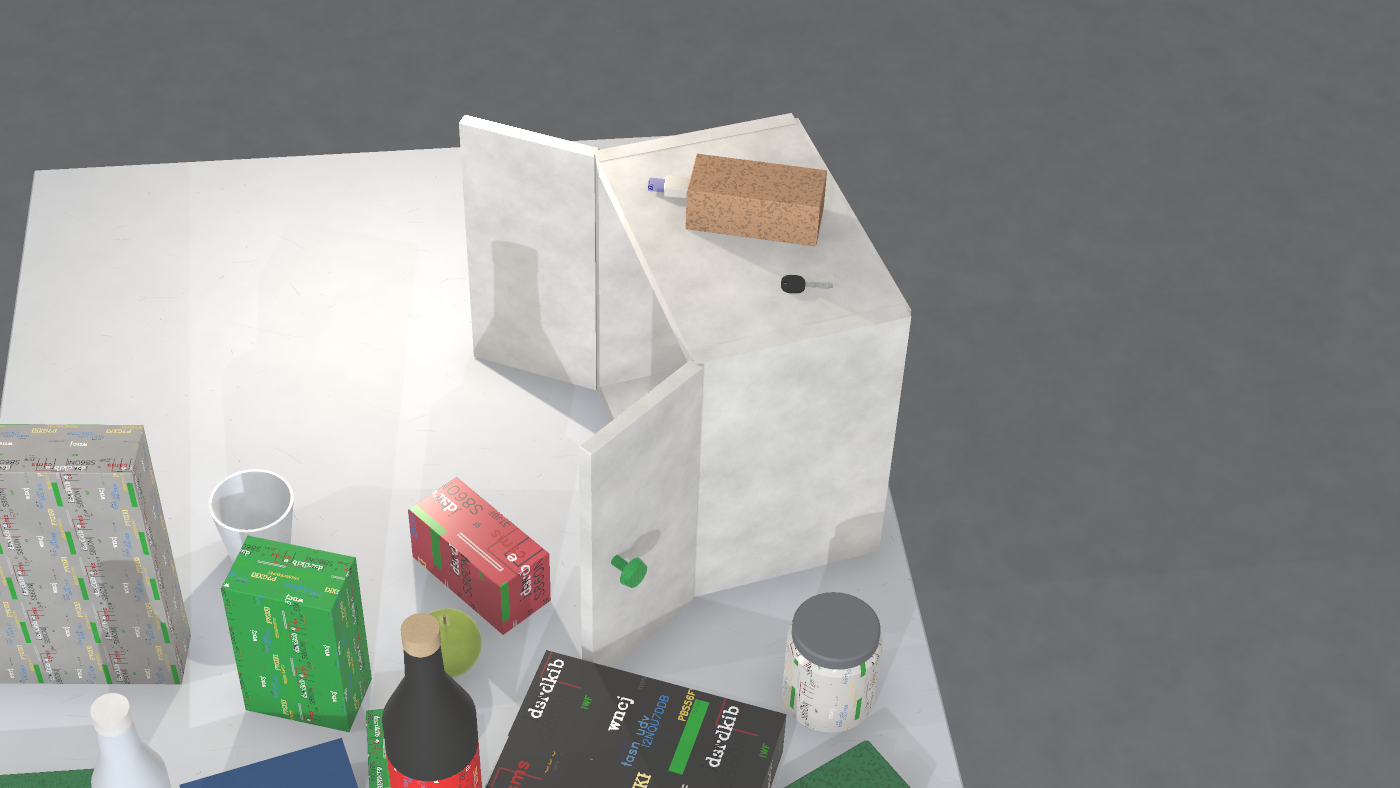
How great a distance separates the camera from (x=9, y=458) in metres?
1.779

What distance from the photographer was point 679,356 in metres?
2.248

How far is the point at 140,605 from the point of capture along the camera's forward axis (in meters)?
1.894

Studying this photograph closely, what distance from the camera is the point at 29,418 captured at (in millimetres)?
2207

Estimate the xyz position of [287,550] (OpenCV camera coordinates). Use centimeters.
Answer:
(-35.9, 13.6, 186.5)

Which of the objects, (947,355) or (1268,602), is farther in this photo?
(947,355)

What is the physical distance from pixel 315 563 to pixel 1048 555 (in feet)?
5.346

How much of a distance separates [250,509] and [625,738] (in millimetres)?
464

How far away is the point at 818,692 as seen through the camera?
1916 mm

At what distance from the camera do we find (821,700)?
1.922m

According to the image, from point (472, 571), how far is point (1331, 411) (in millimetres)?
1919

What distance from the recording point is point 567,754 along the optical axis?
6.119 ft

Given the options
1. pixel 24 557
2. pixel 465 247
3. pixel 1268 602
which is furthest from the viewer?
pixel 1268 602

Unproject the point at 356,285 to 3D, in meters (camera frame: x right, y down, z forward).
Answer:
(-0.378, -0.119, 2.361)

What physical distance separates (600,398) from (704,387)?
15.89 inches

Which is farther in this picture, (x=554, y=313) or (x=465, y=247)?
(x=465, y=247)

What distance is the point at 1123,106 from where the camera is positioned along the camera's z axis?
401.3 centimetres
